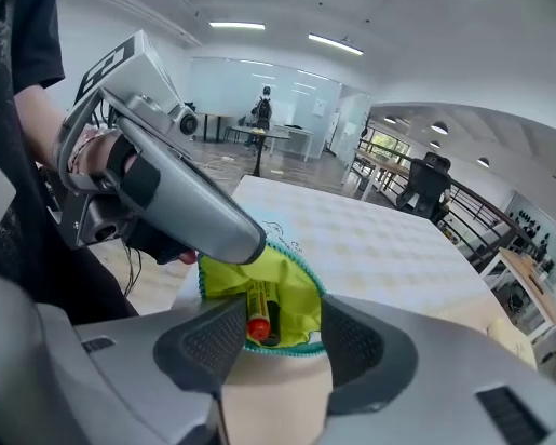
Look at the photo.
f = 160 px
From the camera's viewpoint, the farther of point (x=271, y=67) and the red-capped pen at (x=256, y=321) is point (x=271, y=67).
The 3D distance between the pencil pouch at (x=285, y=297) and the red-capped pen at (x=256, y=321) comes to 29 millimetres.
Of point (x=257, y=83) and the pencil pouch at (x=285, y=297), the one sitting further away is point (x=257, y=83).
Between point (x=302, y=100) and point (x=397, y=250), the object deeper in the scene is point (x=302, y=100).
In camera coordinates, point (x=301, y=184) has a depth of 2874 millimetres.
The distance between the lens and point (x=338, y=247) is 310 millimetres.
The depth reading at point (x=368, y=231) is 383 millimetres.
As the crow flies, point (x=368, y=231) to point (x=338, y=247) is 136 millimetres.
